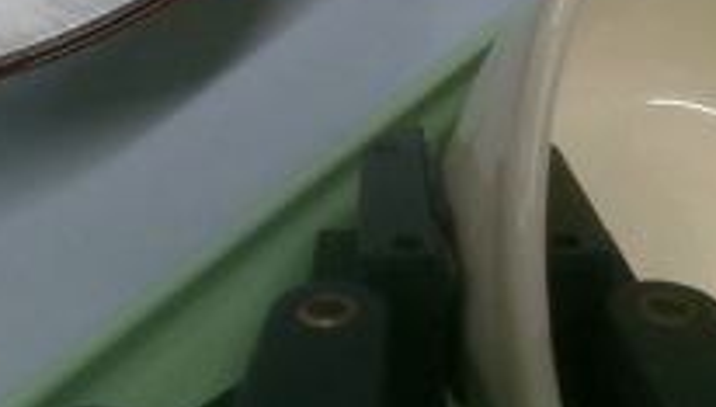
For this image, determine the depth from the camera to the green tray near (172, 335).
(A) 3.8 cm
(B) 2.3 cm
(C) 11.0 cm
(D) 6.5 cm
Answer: C
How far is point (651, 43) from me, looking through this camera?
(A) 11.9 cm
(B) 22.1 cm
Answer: A
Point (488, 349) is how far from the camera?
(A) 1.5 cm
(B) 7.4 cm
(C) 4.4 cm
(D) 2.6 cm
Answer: B
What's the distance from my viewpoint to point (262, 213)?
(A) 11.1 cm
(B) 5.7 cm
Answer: A
